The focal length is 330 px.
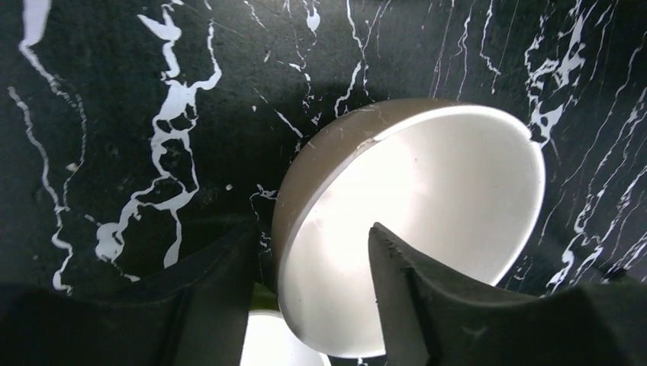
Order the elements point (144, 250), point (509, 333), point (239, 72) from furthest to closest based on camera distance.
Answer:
point (144, 250) → point (239, 72) → point (509, 333)

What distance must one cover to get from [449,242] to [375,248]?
2.35 inches

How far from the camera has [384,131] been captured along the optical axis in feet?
0.309

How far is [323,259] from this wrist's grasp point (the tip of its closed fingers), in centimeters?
2.4

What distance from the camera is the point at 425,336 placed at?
7.1 centimetres

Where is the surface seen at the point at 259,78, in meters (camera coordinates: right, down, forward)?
(-0.024, -0.045, 0.137)

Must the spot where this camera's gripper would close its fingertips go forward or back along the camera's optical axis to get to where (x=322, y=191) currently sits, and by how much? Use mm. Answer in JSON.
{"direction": "back", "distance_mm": 54}

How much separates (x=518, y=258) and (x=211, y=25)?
293 mm

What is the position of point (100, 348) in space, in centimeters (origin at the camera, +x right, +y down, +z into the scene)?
(-3.1, 2.3, 4.7)

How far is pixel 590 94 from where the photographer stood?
214mm

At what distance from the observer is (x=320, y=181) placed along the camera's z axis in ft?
0.318

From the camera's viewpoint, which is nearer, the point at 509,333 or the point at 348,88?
the point at 509,333

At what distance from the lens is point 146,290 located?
7.0cm

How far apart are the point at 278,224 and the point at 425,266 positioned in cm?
4.9

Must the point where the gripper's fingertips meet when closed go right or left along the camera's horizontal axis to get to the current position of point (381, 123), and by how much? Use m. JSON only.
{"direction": "right", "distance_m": 0.022}

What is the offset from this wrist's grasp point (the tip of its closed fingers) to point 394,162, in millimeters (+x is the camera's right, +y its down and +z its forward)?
(42, -30, 22)

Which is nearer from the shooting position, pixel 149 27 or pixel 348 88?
pixel 149 27

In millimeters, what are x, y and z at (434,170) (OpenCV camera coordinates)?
(59, -8, 167)

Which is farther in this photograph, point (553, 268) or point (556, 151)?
point (553, 268)

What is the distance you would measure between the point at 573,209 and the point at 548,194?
4.7 centimetres

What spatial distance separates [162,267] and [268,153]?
7.8 cm

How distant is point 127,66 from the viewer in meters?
0.119

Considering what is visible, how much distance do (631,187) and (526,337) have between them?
0.358 metres

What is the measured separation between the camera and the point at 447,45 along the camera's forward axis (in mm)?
160

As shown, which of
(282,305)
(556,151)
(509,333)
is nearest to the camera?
(509,333)

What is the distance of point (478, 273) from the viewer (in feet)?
0.520

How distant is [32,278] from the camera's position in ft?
0.468
